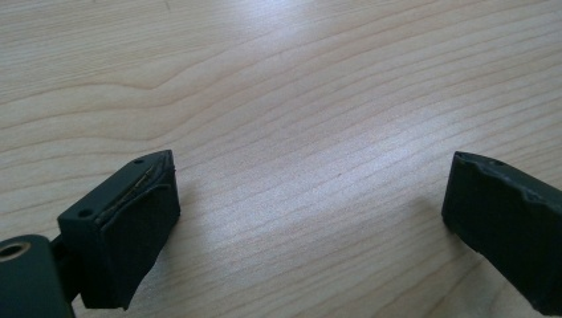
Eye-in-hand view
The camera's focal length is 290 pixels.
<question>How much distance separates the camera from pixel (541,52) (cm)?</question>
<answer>12.7cm or so.</answer>
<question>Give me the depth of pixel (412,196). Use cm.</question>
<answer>It's about 10.0cm away.</answer>
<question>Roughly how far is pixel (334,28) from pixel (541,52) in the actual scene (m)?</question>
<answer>approx 0.092m</answer>
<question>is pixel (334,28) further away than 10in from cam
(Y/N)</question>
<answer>N.</answer>
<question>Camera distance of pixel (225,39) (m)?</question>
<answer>Looks like 0.132m.</answer>
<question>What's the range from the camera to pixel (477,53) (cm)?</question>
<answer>Pixel (477,53) sits about 12.7cm away.</answer>
